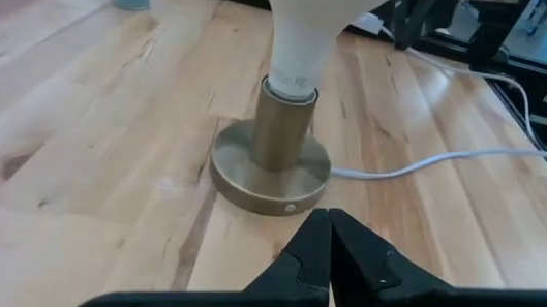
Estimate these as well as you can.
Please tell me whether the surface at [82, 241] or the surface at [460, 73] is farther from the camera. Reply in plain English. The surface at [460, 73] is deeper.
What's the camera's distance to the surface at [378, 94]? Reply in plain English. 42.5 cm from the camera.
Any idea how far the surface at [510, 99] is from the surface at [517, 164]? Reply in plain English. About 19.7 cm.
For this image, determine the depth of the surface at [517, 164]. Reply in plain English. Close to 36.2 cm.
The surface at [510, 99] is how far from the camera? Reply in plain English. That's 50.4 cm.
Please tell me the depth of the surface at [6, 286] as seen from the camera. Reply in plain English. Roughly 18.0 cm.
